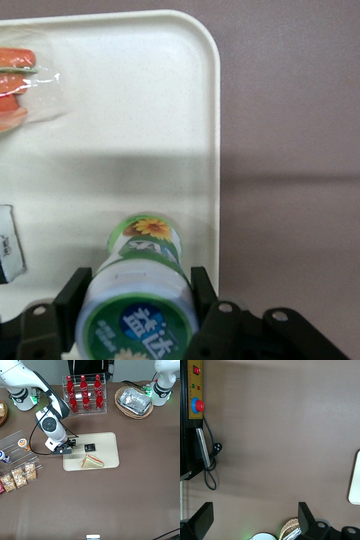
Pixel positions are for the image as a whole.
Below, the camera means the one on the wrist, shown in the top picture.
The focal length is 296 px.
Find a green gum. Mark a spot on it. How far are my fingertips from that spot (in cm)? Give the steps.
Where the fingertips would meet: pixel (143, 278), depth ~ 15.5 cm
Green gum: pixel (142, 296), depth ~ 11.8 cm
Forward = object depth - fingertip depth = 11.8 - 15.5 = -3.7 cm
Right of the fingertips ~ 0.2 cm
Down from the fingertips ~ -0.5 cm
Distance = sqrt(forward**2 + right**2 + down**2) = sqrt((-3.7)**2 + 0.2**2 + (-0.5)**2) = 3.7 cm
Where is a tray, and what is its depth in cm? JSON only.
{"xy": [143, 107], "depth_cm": 20.1}
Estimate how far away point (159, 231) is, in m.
0.185
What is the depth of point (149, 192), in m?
0.213
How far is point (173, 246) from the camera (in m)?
0.182
